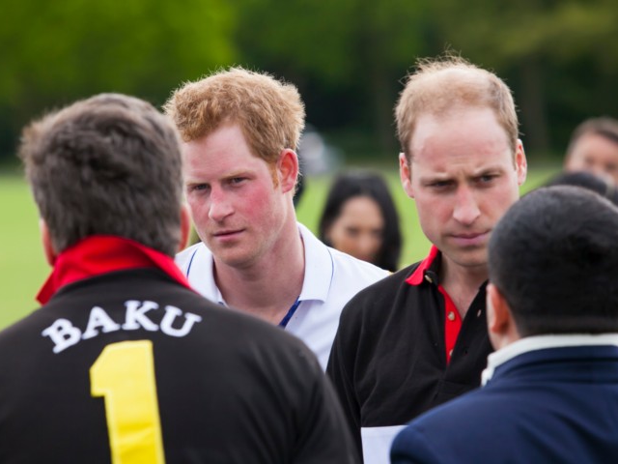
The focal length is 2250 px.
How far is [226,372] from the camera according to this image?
5.31 meters

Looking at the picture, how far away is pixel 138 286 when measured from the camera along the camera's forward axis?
5.51 meters

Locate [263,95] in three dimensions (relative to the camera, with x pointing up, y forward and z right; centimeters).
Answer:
(56, 922, -19)

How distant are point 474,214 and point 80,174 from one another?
2.18 meters

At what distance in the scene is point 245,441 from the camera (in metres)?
5.27

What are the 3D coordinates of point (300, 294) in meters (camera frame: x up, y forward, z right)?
(-0.26, 9.37, -0.03)

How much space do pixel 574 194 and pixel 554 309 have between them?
0.35 m

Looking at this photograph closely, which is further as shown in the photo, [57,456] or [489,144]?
[489,144]

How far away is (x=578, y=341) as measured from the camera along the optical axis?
212 inches

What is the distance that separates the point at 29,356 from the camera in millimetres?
5303

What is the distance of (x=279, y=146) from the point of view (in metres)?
9.16

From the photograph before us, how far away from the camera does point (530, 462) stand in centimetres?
513

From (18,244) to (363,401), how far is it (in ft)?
154

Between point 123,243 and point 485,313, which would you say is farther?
point 485,313

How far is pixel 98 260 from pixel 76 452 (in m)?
0.53

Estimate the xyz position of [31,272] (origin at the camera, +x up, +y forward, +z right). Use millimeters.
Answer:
(-771, 43236, -5339)

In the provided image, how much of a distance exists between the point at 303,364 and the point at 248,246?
11.6 feet

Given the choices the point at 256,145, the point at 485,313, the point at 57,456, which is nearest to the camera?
the point at 57,456

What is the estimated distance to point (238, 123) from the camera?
898 centimetres

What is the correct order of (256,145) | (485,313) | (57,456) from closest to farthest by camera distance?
(57,456)
(485,313)
(256,145)

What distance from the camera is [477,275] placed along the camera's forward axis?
24.5 ft

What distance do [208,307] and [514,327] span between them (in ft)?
2.50
